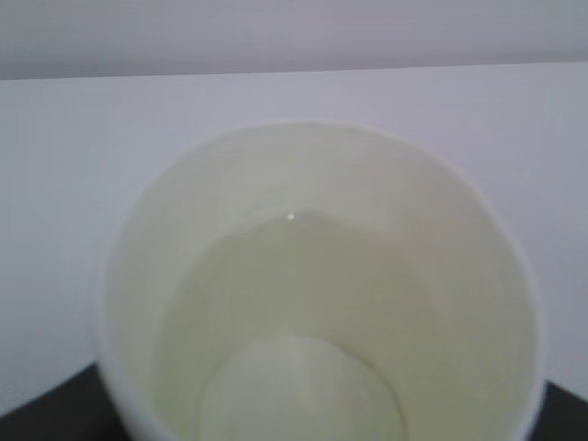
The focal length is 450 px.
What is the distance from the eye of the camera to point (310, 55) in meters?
0.360

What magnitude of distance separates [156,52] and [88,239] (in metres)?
0.198

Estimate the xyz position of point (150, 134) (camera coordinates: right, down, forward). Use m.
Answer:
(-0.079, -0.039, 0.251)

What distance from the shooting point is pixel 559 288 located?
0.582 feet

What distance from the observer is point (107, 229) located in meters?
0.189

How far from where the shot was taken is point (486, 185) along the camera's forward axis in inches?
9.03

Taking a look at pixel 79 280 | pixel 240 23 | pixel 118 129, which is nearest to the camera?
pixel 79 280

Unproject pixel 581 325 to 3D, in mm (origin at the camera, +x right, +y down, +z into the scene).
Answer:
(103, 43, 164)

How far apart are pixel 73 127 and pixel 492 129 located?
245mm

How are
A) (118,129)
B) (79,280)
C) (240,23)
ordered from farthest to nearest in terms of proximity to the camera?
(240,23) > (118,129) > (79,280)

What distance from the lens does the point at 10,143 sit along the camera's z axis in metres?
0.235

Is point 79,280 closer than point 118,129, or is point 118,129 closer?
point 79,280

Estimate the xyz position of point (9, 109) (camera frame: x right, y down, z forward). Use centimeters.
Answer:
(-16.5, -5.5, 26.4)

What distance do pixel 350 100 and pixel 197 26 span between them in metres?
0.127

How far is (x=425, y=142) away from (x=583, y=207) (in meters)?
0.084

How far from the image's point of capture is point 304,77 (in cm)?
32.4

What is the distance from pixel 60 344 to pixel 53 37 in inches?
9.90

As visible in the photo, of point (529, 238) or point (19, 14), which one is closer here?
point (529, 238)

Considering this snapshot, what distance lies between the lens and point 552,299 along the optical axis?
0.172 metres

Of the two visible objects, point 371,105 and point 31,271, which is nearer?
point 31,271

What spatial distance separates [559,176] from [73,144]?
0.255m

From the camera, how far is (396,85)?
1.052ft

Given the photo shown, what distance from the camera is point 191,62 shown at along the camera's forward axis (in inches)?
13.57
